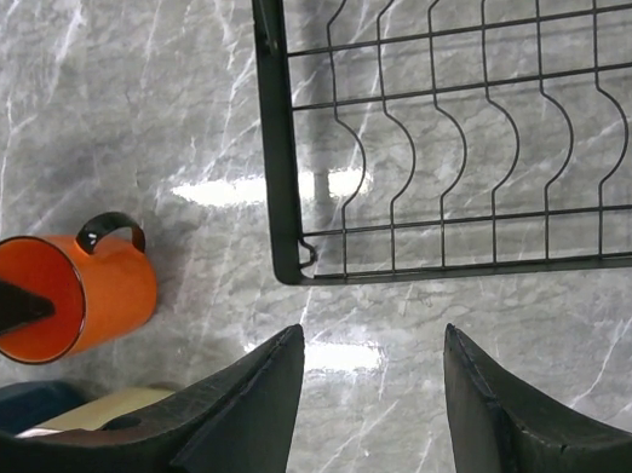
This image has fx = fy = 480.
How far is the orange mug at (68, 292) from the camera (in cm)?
32.4
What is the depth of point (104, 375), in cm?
41.3
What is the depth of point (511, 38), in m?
0.33
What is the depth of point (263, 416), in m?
0.10
